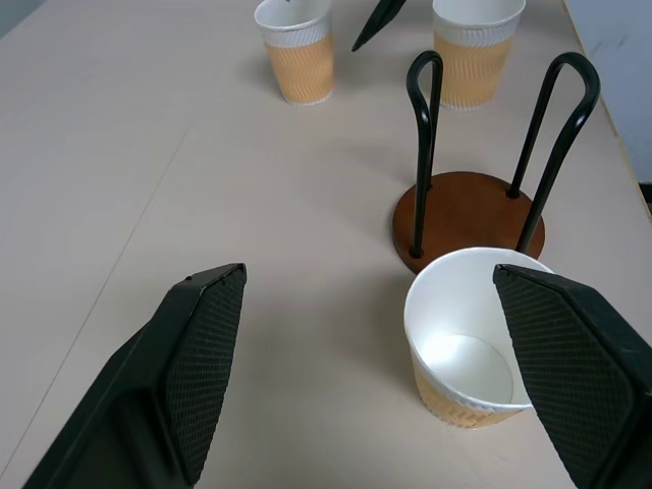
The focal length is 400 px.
Prompt: What's the range from the camera to point (453, 104) in centimeters?
Response: 39.7 centimeters

Prompt: which of point (336, 122) and point (619, 470) does the camera see from farther away
Response: Point (336, 122)

Prompt: Report the point-to-point distance between point (300, 181) and point (619, 470). Use centimeters.
Response: 32.4 centimeters

Prompt: In this picture, how far from the camera is point (304, 209) in centimeters?
Response: 34.5 centimeters

Prompt: Which sits closer to the camera, point (11, 317) or point (33, 446), in this frame?
Response: Point (33, 446)

Prompt: What's the z-distance of point (300, 181) from the camera in centimeters?
Response: 36.4 centimeters

Prompt: How much is the distance from point (336, 122) to point (33, 446) in centimeters?
Response: 35.8 centimeters

